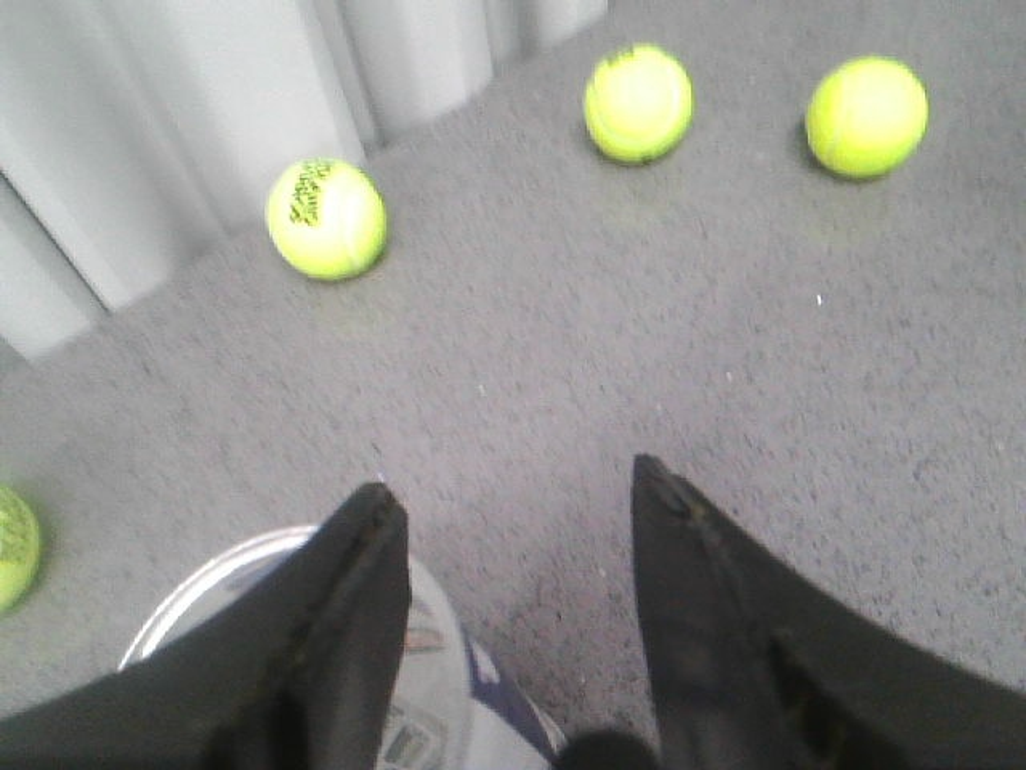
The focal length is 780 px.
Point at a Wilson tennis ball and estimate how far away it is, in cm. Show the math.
Position in the image: (326, 209)
Endpoints: (326, 159), (326, 279)
Apparent size = 279 - 159 = 120 px
True size ≈ 7.3 cm
Depth = focal length * true size / apparent size = 780 * 7.3 / 120 = 47.5 cm
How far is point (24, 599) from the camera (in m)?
0.403
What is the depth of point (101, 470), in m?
0.443
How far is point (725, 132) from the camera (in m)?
0.540
